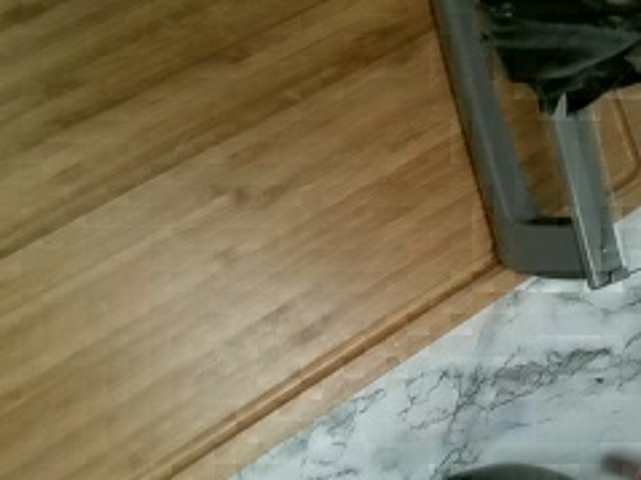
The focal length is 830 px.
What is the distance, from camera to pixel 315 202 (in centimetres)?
40.4

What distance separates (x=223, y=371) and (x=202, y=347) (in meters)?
0.015

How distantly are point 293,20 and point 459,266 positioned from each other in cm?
14.6

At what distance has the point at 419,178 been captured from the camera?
411 millimetres

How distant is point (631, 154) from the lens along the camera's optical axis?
429mm

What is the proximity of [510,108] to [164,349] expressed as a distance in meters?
0.207

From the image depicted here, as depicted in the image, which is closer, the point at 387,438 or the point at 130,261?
the point at 130,261

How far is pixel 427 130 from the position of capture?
0.413 m

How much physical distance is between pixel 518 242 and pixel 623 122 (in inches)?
3.98

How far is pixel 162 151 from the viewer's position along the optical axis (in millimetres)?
395

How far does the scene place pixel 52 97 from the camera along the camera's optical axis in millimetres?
388

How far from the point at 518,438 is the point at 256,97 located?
222mm

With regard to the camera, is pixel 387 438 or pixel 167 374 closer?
pixel 167 374

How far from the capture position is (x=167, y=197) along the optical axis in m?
0.394

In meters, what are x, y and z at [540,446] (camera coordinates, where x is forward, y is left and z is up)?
(0.432, -0.117, -0.111)

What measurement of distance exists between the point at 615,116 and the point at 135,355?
0.271 m

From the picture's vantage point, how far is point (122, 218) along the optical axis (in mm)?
391

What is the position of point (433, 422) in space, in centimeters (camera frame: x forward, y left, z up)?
(42.5, -5.8, -9.5)

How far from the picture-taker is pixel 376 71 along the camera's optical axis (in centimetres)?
41.1

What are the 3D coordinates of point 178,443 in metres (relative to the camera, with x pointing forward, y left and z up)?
(0.390, 0.064, -0.093)
